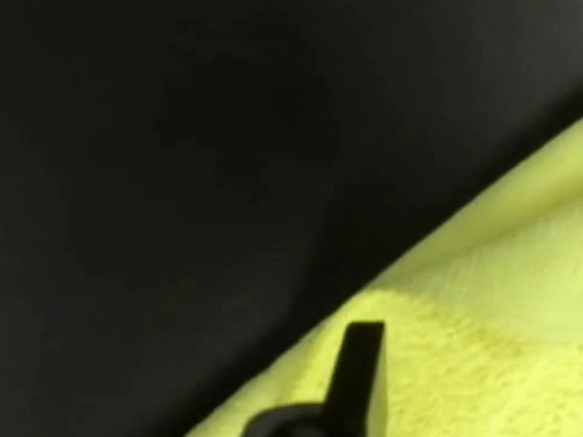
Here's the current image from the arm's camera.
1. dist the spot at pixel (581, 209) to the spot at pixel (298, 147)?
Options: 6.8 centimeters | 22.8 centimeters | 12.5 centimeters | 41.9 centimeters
6.8 centimeters
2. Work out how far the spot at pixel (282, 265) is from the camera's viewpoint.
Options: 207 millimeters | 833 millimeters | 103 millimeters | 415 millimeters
207 millimeters
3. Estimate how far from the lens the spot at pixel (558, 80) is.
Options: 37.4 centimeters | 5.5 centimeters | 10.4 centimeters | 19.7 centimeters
19.7 centimeters
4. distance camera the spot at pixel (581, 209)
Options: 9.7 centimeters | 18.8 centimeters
18.8 centimeters
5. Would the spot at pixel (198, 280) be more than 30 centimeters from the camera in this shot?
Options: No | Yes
No
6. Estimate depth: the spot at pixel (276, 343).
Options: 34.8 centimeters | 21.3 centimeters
21.3 centimeters
